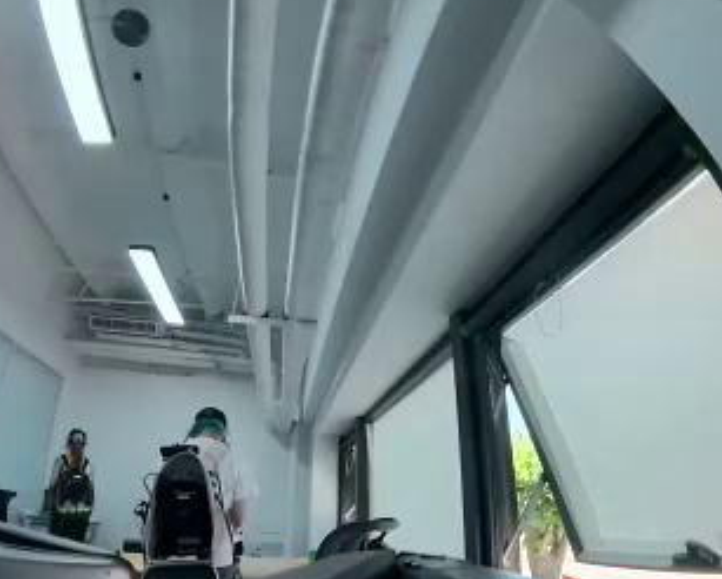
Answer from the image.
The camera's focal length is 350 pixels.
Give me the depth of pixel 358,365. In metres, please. 1.66
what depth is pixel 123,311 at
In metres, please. 4.20
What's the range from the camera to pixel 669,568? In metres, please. 0.48
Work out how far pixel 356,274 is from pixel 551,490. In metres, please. 1.05
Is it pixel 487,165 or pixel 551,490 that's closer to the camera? pixel 487,165
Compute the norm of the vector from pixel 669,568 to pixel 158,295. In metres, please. 4.04
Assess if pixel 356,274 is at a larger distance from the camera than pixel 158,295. No
